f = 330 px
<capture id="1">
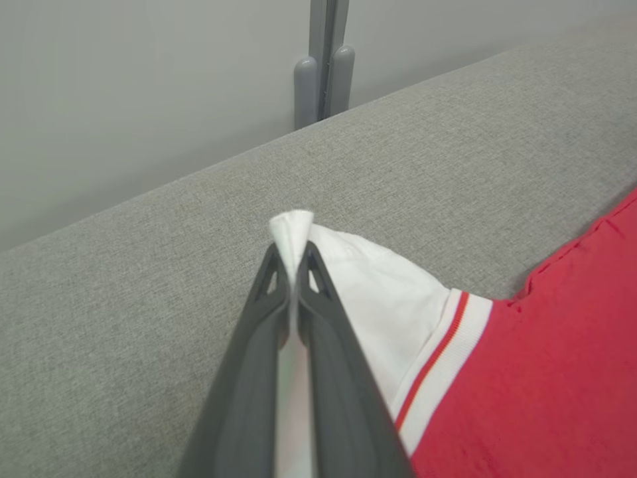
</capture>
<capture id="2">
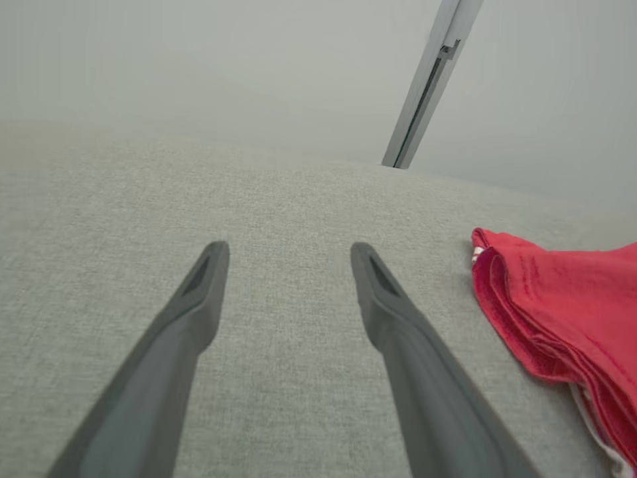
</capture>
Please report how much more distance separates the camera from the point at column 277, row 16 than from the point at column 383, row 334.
~0.466 m
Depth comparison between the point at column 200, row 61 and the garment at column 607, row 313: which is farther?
the point at column 200, row 61
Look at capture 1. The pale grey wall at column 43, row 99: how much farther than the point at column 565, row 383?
~0.210 m
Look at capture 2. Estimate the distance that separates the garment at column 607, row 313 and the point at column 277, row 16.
~0.605 m
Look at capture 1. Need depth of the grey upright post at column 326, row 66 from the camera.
~0.522 m
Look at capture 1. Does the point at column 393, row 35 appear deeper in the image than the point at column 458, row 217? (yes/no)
yes
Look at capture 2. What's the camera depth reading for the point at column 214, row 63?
~0.585 m
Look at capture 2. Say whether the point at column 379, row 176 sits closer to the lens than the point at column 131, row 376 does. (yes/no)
no
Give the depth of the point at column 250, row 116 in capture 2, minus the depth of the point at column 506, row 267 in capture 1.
0.456 m
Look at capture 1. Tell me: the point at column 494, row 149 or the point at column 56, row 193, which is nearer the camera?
the point at column 494, row 149
